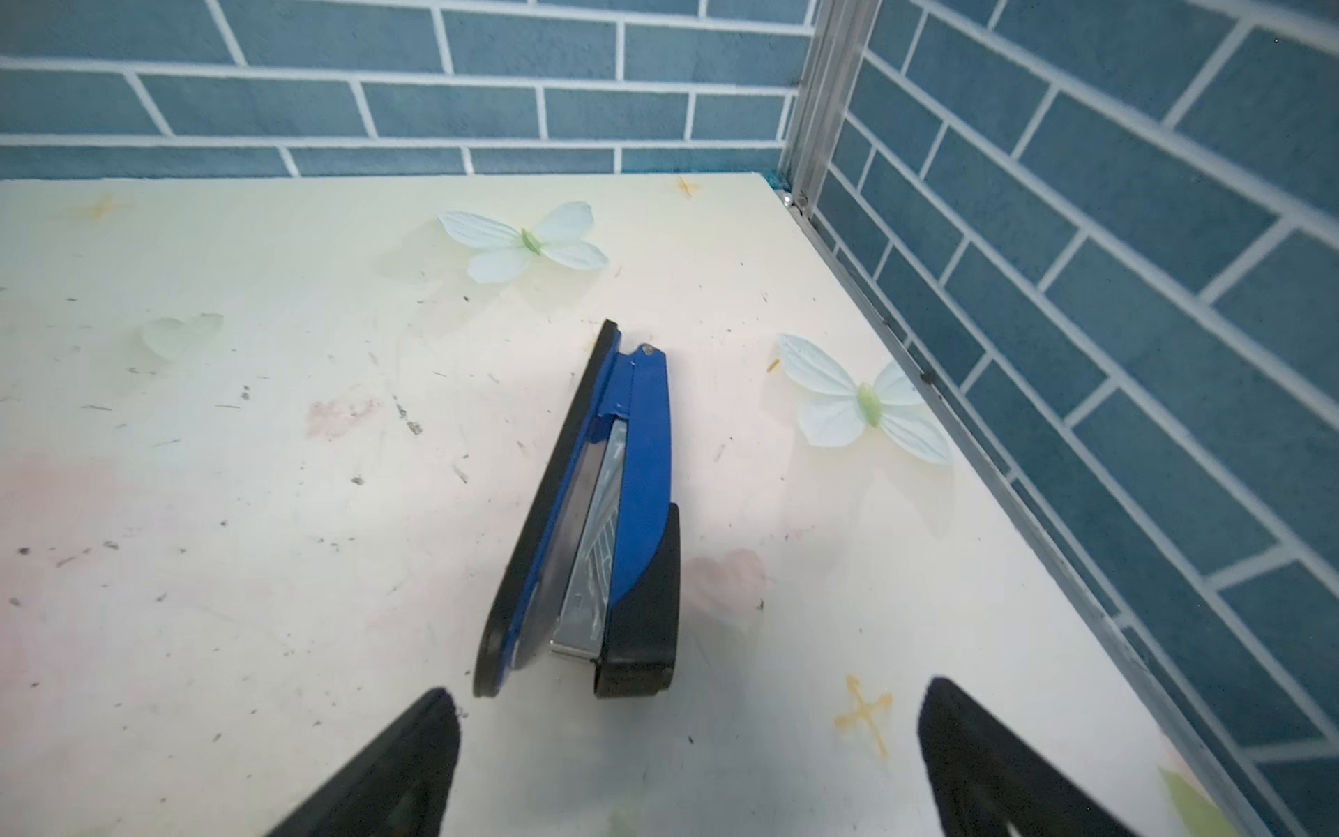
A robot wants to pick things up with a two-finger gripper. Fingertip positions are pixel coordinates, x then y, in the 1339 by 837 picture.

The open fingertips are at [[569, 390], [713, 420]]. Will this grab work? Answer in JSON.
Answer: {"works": false, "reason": "off_balance"}

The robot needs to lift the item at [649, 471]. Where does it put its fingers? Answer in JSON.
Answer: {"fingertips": [[531, 485], [699, 523]]}

